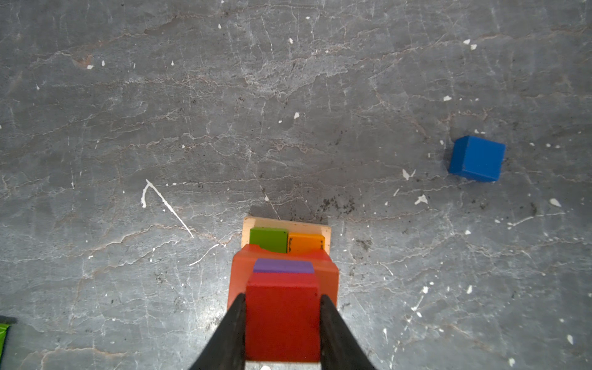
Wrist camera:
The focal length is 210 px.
Operator: If this photo were rotated 90 degrees counterclockwise, would the green bar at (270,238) be below or above the blue cube at (478,154)?
Robot: below
Operator: Viewing this image upside down (turned, not mirrored), which side of the green bar is the blue cube at (478,154) on, right or left?
Robot: left
